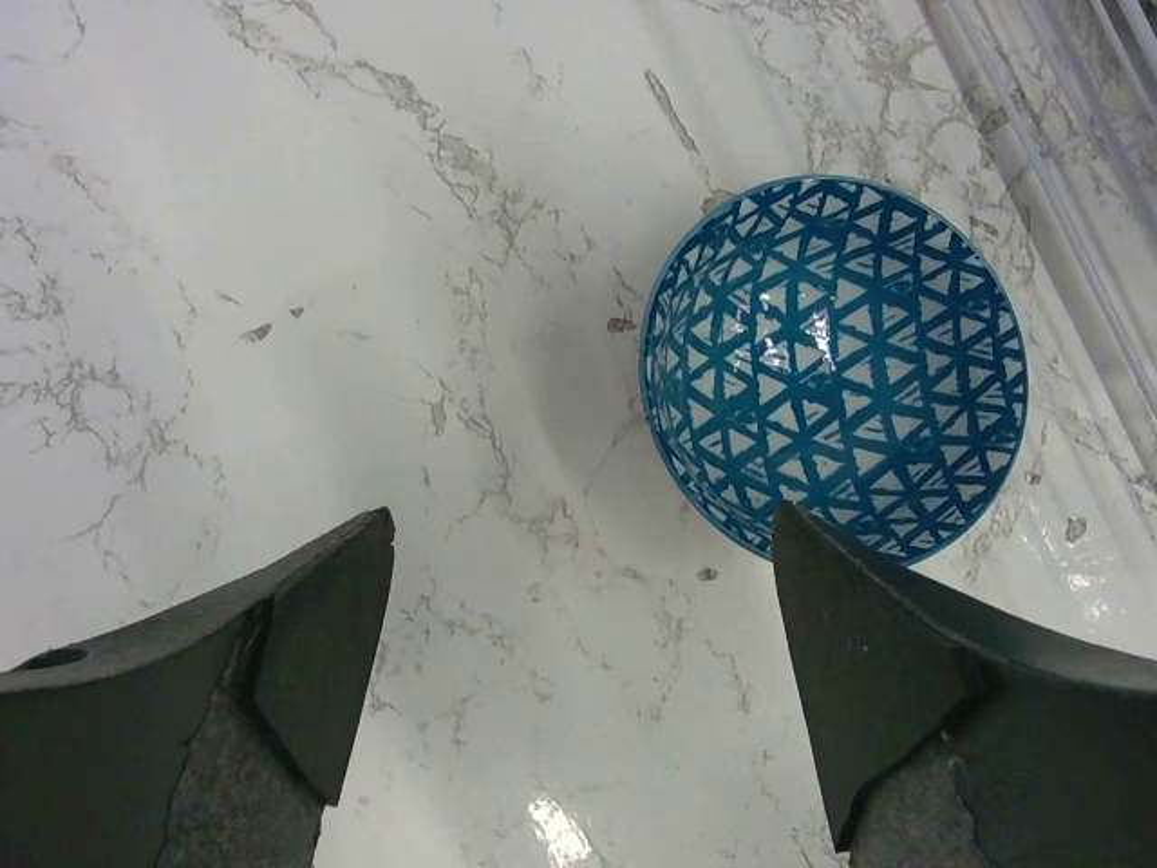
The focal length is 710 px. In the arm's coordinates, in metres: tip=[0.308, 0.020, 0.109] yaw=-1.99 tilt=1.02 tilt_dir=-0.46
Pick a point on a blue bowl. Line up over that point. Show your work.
Blue bowl: at (834, 366)
Spot straight below the gripper: (567, 530)
Offset right in the picture ~ 0.095 m
Offset up in the picture ~ 0.058 m
Picture right, in the arm's axes = (cos(yaw), sin(yaw)) = (cos(-1.99), sin(-1.99)) = (-0.407, -0.913)
Picture up, in the arm's axes = (-sin(yaw), cos(yaw)) = (0.913, -0.407)
Move = offset right * picture right + offset up * picture up = 0.095 * (-0.407, -0.913) + 0.058 * (0.913, -0.407) = (0.014, -0.110) m
New position = tip + move = (0.308, 0.020) + (0.014, -0.110) = (0.322, -0.090) m
Distance to move = sqrt(0.014**2 + (-0.110)**2) = 0.111 m
Lined up before the move (within 0.02 m)? 0.111 >= 0.02, so no
